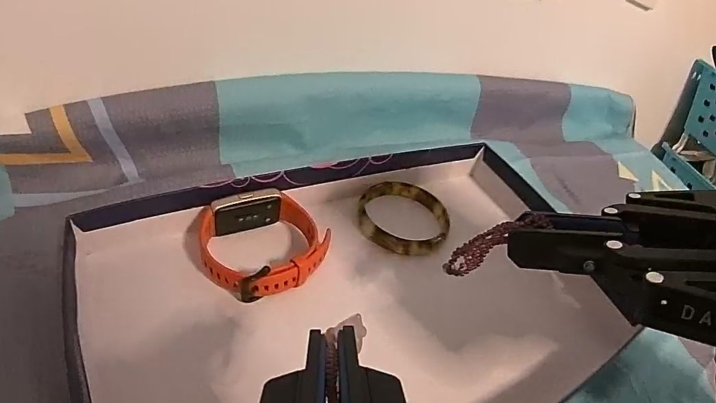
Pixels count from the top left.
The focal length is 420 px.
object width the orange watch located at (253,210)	6.8 cm.
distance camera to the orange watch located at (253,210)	23.8 cm.
